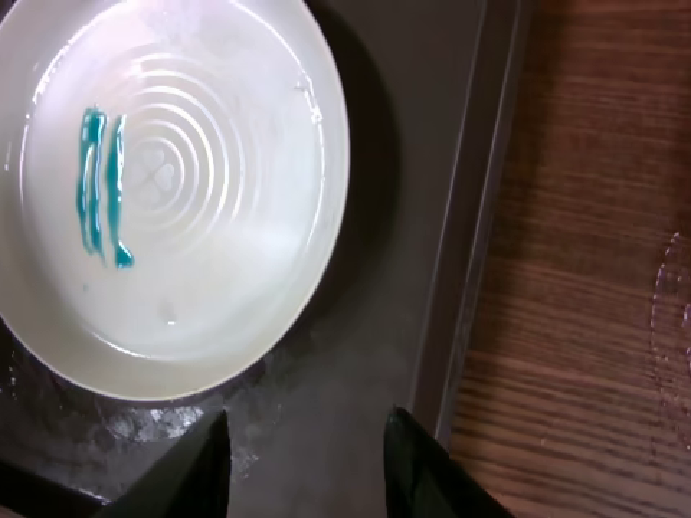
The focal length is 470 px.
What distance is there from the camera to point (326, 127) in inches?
6.77

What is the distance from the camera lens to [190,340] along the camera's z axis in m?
0.194

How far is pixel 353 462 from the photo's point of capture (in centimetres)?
18.1

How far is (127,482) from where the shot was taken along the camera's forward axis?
0.209m

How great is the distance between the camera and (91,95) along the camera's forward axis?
20.1 centimetres

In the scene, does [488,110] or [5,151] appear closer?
[488,110]

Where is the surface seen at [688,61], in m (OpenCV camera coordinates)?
(0.105, -0.061, 0.151)

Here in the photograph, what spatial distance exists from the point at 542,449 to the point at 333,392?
0.075 metres

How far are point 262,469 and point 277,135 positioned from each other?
13.6 centimetres

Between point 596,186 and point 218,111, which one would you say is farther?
point 218,111

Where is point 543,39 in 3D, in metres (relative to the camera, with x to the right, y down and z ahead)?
(0.066, -0.074, 0.161)

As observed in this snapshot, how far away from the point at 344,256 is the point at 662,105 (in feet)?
0.371

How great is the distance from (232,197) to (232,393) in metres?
0.082

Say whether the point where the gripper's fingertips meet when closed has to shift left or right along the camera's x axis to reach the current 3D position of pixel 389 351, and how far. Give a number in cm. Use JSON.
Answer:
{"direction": "right", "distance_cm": 2.4}

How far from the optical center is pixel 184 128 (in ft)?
0.625

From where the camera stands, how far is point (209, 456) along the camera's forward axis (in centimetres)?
7.4

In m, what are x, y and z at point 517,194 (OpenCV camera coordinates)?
(0.058, -0.022, 0.165)

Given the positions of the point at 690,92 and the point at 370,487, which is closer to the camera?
the point at 690,92

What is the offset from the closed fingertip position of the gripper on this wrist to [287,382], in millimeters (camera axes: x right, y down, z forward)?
(-15, 15, 93)

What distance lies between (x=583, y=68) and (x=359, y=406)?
141 millimetres

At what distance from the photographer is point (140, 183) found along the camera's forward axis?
0.197 m

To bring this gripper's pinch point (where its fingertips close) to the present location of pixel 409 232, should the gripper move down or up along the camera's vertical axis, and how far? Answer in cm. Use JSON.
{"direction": "up", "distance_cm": 4.4}

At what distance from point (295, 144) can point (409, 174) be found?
0.045 m

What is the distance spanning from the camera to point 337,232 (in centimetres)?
16.3

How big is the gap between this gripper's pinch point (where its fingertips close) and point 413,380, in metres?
0.087
